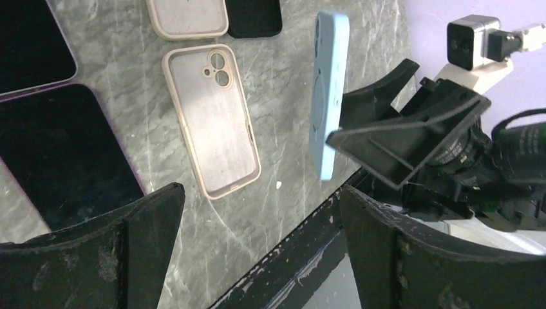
camera range to the beige case near (207,94): 283 mm
fingertip approach offset of the dark phone near (61,154): 49 mm
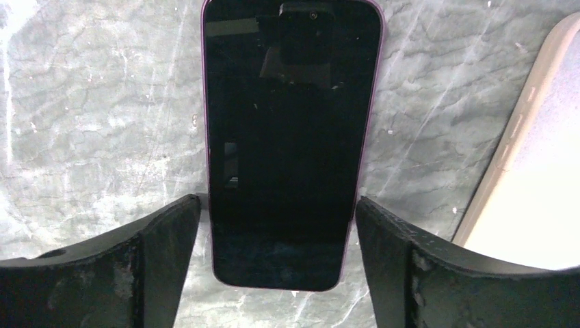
camera range to the dark phone near (288,113): 128 mm
